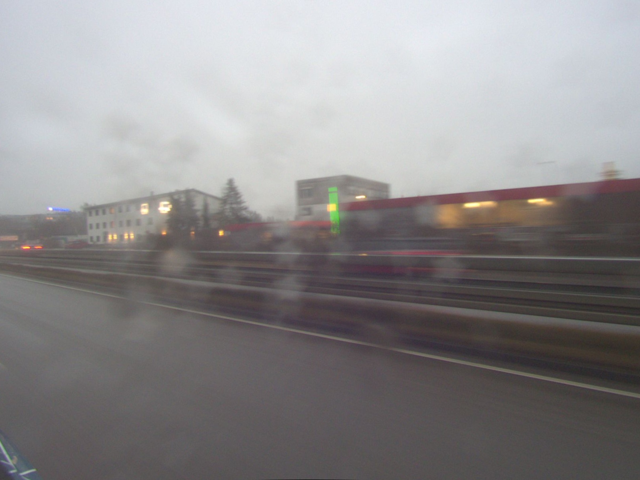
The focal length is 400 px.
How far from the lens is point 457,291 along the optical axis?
5.87 meters

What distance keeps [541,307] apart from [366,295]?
2.63 m

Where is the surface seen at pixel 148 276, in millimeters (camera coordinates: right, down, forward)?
(-5083, 1043, 11721)

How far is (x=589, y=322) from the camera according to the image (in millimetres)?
4891

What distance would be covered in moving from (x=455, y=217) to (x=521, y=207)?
57.4 ft

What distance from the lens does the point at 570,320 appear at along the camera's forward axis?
16.6ft

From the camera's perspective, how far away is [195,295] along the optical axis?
10598 millimetres

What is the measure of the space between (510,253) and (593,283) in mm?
1045

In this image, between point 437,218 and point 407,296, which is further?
point 437,218

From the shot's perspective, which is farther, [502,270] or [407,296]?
[407,296]

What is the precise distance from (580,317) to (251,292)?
7.21 metres

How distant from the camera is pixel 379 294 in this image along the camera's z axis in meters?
6.78

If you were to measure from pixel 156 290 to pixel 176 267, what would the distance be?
104 cm

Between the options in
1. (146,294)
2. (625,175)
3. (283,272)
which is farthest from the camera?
(625,175)

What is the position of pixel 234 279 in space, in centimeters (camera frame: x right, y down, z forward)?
(-198, 90, 920)

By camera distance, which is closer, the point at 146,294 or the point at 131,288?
the point at 146,294

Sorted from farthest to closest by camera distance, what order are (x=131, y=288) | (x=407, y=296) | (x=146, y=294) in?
(x=131, y=288), (x=146, y=294), (x=407, y=296)

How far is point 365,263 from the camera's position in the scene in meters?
7.09

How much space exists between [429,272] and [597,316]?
2.23m

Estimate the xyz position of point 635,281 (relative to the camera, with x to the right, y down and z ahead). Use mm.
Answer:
(3747, 485, 4829)

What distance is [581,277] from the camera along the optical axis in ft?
16.8

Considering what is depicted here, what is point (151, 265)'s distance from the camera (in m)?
13.5

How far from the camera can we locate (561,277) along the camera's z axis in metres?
5.29
